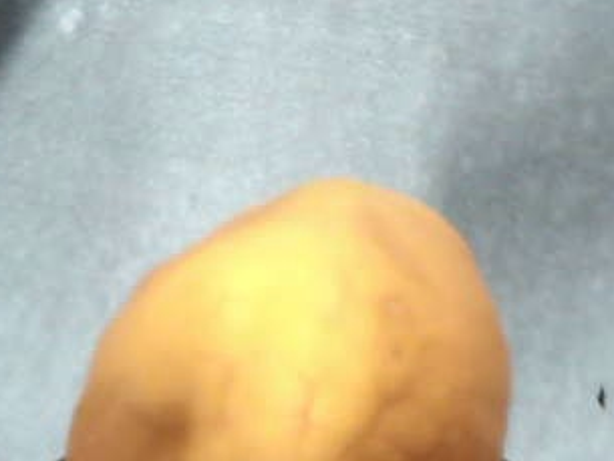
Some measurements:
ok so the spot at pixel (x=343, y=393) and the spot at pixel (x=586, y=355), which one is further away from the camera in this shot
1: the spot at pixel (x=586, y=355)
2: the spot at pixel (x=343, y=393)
1: the spot at pixel (x=586, y=355)
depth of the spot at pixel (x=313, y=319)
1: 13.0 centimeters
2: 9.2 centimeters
2: 9.2 centimeters
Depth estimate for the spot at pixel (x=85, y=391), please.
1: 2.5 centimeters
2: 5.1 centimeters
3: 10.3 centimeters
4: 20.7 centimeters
3: 10.3 centimeters
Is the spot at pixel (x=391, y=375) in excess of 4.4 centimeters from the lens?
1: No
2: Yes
2: Yes
